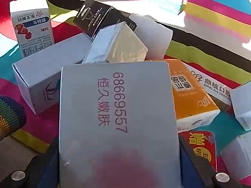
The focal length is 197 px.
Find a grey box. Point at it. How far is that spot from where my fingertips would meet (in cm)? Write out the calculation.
Where the fingertips would meet: pixel (120, 140), depth ≈ 12.9 cm
Grey box: pixel (118, 136), depth ≈ 9.6 cm
Forward = object depth - fingertip depth = 9.6 - 12.9 = -3.3 cm
Right of the fingertips ≈ -0.1 cm
Down from the fingertips ≈ -1.2 cm
Total distance = √(forward² + right² + down²) = √((-3.3)² + (-0.1)² + (-1.2)²) = 3.5 cm
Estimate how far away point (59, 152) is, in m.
0.09
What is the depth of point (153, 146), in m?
0.09
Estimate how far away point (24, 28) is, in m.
0.17
